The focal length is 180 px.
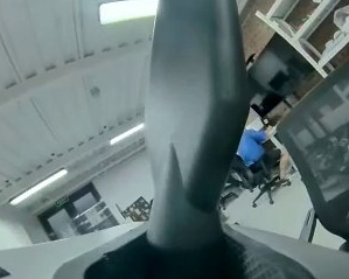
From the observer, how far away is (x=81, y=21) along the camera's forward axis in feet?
5.49

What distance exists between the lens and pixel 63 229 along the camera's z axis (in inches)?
179.93

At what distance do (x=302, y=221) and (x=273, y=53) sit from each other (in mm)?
2250

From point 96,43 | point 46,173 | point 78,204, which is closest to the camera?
point 96,43

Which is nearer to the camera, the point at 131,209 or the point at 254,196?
the point at 131,209

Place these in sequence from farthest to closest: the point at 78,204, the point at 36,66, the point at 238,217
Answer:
the point at 78,204
the point at 238,217
the point at 36,66

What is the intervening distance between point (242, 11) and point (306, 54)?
1.69 meters

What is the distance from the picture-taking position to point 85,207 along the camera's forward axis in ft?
16.42

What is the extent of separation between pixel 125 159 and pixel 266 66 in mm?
4938

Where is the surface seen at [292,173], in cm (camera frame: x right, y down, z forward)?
(190.1, 55.5, 249.6)

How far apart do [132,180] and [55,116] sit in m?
3.48

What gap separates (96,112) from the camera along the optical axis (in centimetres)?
330.7

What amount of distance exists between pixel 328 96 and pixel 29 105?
3.03 metres

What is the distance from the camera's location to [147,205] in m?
1.79

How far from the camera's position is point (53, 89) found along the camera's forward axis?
7.146ft

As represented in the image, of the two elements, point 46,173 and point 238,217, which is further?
point 46,173

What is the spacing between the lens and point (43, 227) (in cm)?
441.9

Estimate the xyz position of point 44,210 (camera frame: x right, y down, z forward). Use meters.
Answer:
(-4.007, 2.175, 4.619)

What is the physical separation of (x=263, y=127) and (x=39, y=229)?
6.55 metres

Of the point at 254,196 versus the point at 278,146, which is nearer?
the point at 278,146

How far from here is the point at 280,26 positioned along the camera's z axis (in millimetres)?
1947

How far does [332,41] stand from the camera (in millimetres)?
1456

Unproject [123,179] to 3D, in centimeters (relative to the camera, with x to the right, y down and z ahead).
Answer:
(-165.5, 127.4, 554.3)
